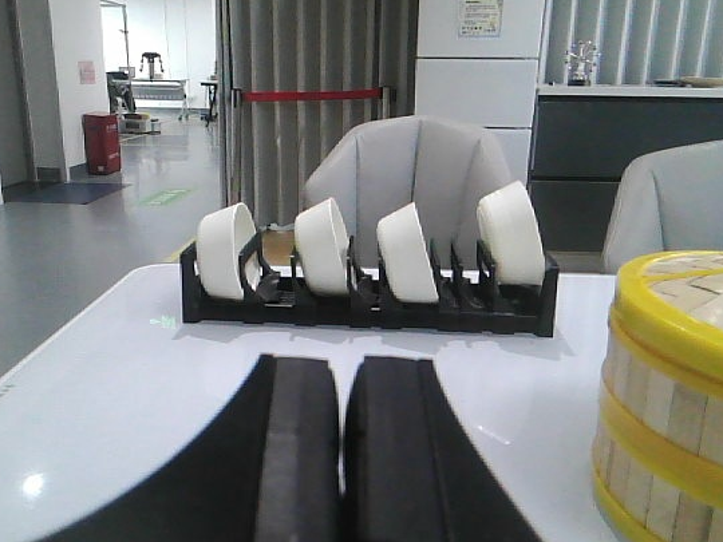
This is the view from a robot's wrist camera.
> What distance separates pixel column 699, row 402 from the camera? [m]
0.350 m
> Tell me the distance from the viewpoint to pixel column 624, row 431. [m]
0.403 m
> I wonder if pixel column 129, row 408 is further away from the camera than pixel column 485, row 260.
no
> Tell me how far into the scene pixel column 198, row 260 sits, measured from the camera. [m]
0.706 m
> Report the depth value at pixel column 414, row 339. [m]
0.689 m
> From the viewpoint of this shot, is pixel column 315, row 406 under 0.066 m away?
no
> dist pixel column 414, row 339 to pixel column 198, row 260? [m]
0.246 m
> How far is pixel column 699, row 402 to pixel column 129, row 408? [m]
0.414 m
